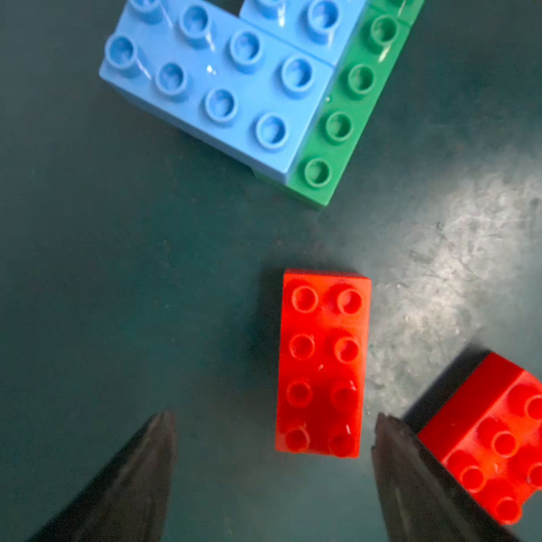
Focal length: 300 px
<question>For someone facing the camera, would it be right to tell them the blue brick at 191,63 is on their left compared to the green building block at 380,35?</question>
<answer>No</answer>
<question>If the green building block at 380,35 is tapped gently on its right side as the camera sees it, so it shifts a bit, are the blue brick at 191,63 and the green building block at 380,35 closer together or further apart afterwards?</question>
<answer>Closer together</answer>
